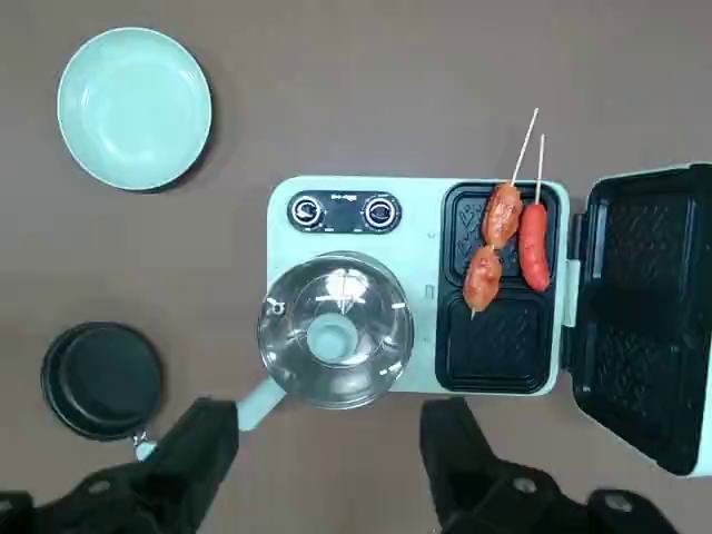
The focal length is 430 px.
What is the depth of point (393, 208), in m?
0.499
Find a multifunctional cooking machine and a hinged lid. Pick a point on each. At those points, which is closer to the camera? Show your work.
Multifunctional cooking machine: pixel (428, 278), depth ≈ 51.0 cm
Hinged lid: pixel (644, 312), depth ≈ 39.2 cm
Comparison: 39.2 < 51.0
Closer to the camera: hinged lid
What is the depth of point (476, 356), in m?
0.515
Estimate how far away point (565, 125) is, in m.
0.537
